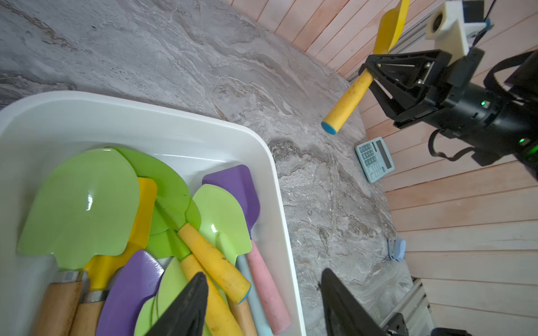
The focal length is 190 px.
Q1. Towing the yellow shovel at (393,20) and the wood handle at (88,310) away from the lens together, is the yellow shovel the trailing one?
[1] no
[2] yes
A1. [1] no

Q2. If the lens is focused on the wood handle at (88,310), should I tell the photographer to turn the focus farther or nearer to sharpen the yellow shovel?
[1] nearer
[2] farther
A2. [2] farther

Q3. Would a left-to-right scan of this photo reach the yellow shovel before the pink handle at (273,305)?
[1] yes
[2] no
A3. [2] no

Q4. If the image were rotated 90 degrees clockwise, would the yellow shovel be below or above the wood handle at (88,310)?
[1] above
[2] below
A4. [2] below

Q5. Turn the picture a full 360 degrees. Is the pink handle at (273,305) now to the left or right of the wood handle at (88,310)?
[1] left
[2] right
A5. [2] right

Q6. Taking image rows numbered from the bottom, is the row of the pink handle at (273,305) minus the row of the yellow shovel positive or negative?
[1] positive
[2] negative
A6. [2] negative

